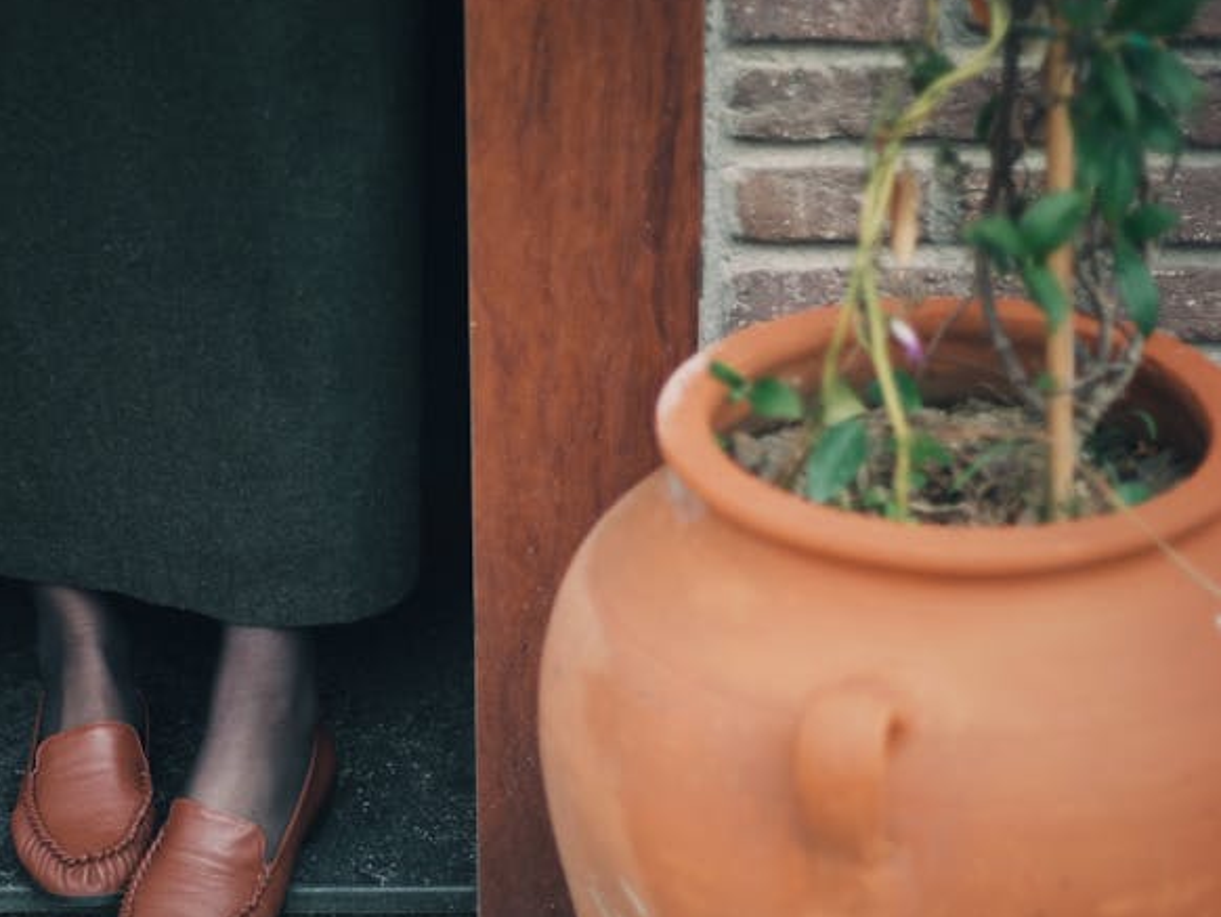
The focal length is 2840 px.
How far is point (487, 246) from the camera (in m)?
1.650
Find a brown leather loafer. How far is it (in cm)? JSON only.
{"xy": [208, 894], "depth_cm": 181.4}
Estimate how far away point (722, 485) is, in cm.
140.8
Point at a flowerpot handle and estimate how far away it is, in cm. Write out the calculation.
Position in the image: (846, 769)
Edge pixels: (844, 855), (848, 685)
Size in the image = sqrt((848 - 844)^2 + (855 - 685)^2) = 170 px
Real size ≈ 7.9 cm
Distance = focal length * real size / size in the image = 2840 * 7.9 / 170 = 132.0 cm
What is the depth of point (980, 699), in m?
1.340
